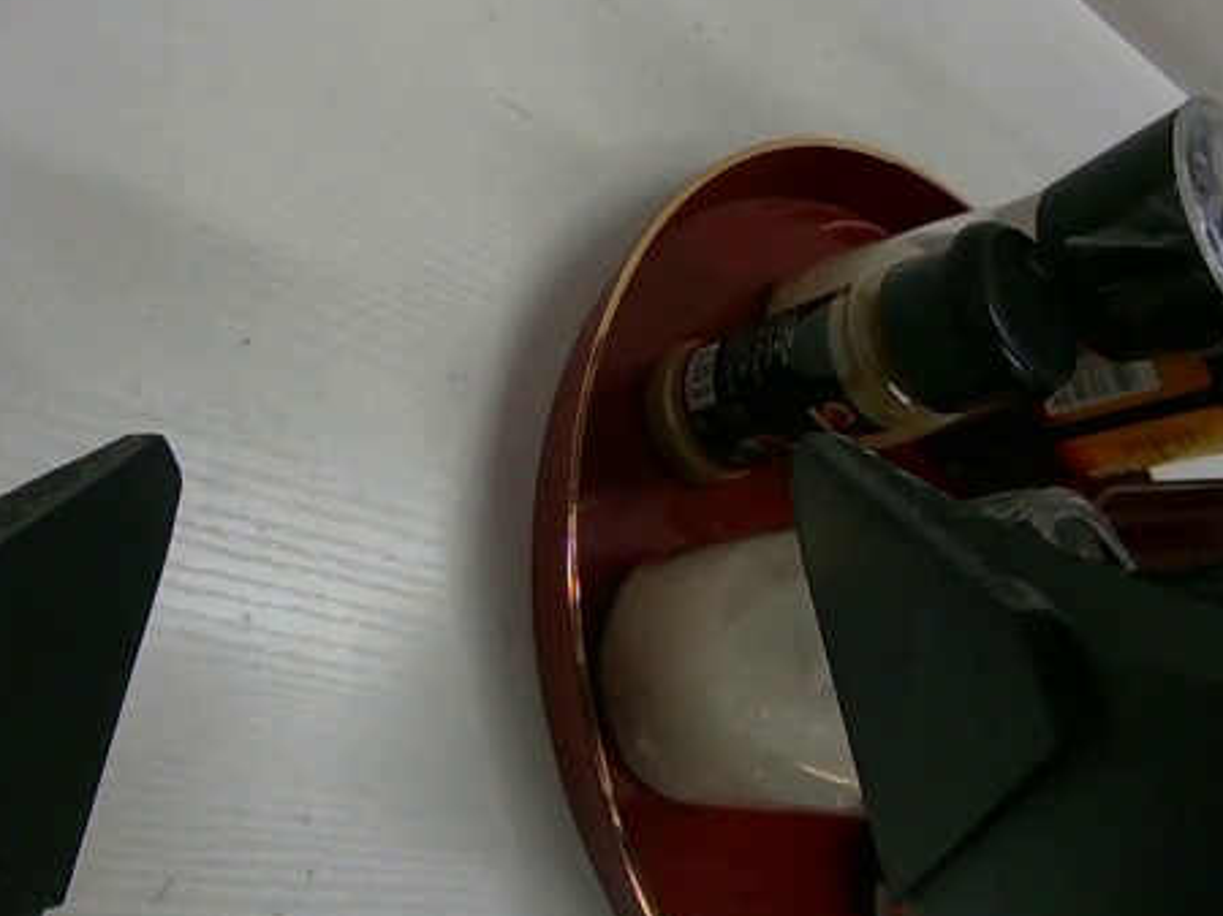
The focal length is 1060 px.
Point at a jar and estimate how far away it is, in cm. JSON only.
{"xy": [947, 332], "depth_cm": 22.2}
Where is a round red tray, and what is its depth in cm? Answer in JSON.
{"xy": [724, 895], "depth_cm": 26.5}
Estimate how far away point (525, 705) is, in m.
0.252
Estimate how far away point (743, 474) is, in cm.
29.2
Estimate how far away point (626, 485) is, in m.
0.287
